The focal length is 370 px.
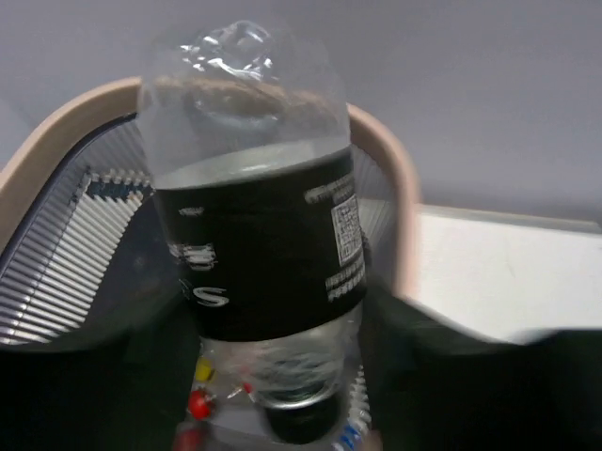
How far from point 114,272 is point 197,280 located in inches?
10.18

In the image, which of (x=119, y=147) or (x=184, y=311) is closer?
(x=184, y=311)

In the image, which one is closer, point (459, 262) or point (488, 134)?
point (488, 134)

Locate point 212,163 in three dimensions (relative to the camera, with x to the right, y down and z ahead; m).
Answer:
(-0.021, -0.017, 0.095)

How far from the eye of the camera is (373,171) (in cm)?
24.7

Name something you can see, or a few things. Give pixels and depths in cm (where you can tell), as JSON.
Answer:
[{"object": "clear dark-labelled bottle", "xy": [248, 188]}, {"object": "bin", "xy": [403, 216], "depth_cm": 20.5}]

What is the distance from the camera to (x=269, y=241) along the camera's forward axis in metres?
0.10

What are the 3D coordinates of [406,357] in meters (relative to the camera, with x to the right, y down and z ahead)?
(0.020, 0.023, 0.066)

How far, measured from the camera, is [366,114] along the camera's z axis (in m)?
0.24

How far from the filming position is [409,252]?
190mm

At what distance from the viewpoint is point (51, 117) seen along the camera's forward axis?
9.60 inches

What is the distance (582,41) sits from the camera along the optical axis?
12.61 inches

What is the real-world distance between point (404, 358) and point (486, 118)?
1.390ft

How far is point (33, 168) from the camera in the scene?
23.4 centimetres

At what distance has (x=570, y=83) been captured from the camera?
35.8 cm

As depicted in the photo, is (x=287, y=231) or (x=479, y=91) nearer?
(x=287, y=231)

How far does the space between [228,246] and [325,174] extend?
0.03 m
